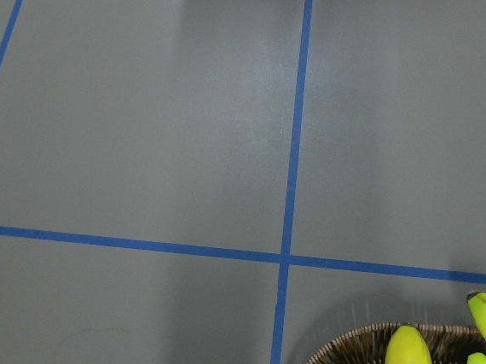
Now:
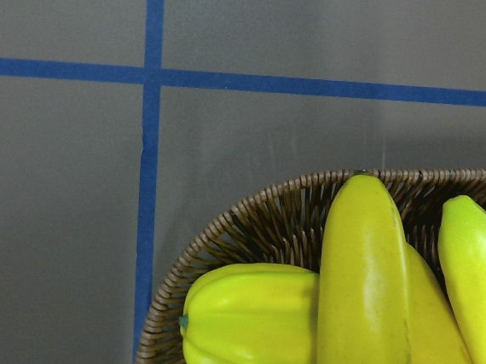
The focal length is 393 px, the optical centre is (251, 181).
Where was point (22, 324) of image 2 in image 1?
out of view
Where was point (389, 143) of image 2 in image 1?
[429, 306]
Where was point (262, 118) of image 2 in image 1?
[347, 286]
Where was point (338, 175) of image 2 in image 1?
[393, 325]
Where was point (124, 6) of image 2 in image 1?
[271, 221]
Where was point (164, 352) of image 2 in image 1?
out of view
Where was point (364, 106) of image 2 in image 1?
[411, 281]
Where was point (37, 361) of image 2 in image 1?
out of view
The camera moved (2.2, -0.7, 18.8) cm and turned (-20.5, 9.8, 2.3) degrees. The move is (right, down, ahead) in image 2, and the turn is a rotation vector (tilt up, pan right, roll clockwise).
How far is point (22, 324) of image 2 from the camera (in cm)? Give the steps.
Same point in image 1: out of view, so can't triangulate
Estimated depth ≈ 23.3 cm
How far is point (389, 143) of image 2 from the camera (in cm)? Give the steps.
Same point in image 1: (429, 306)
Lens distortion: small
With the camera's turn undone = (429, 306) rotated by (20.5, -9.8, -2.3) degrees = (349, 153)
Disparity in x = 349 - 389 = -40 px
Pixels from centre = 349 - 251 = 98 px
Depth = (focal length × move right - pixels from centre × move ahead) / disparity = (393 × 2.2 - 98 × 18.8) / (-40) = (864.6 - 1842.4) / (-40) = -977.8 / (-40) = 24.4 cm
